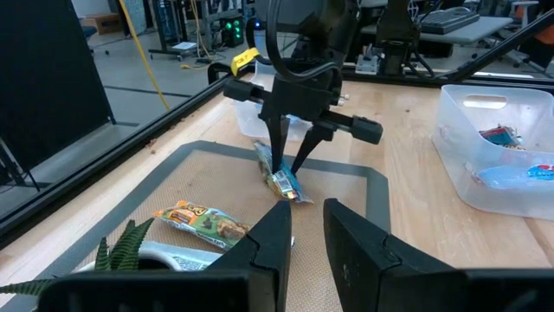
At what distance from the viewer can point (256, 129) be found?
453mm

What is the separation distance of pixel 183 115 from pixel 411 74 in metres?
0.536

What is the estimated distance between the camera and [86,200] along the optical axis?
0.324m

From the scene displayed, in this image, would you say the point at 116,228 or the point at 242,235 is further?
the point at 116,228

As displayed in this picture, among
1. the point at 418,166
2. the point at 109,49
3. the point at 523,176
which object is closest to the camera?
the point at 523,176

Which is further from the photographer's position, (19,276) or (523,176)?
(523,176)

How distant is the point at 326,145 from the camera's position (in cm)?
42.9

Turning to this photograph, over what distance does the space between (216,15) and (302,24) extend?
5016 mm

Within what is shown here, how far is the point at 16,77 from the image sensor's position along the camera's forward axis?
1.649 m

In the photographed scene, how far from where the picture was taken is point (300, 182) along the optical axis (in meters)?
0.353

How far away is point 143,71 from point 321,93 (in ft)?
13.289

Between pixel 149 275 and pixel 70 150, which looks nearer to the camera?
pixel 149 275

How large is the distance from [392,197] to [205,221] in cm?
21.2

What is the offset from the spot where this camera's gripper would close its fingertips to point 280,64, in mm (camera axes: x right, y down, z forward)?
(-9, -94, 113)

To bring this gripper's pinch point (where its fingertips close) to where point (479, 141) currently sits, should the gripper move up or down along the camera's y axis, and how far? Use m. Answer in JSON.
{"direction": "up", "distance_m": 0.036}

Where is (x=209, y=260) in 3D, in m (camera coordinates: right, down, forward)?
(-0.058, 0.085, 0.233)

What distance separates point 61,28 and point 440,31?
230.8cm

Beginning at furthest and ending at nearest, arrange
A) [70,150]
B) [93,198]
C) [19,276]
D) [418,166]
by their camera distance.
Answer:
[70,150] → [418,166] → [93,198] → [19,276]

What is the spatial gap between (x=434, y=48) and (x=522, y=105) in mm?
571

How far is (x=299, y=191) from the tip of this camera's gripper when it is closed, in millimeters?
215

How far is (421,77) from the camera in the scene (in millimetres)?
646

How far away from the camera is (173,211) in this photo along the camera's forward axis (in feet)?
0.916

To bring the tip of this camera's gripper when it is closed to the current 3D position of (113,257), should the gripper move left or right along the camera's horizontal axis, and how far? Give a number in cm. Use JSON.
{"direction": "left", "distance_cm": 9.9}

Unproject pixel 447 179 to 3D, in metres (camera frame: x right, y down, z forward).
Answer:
(0.214, 0.027, 0.354)

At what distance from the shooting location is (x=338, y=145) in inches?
16.88

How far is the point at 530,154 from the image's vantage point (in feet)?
0.856

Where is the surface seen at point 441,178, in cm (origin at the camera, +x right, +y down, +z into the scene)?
(20.8, 2.5, 35.7)
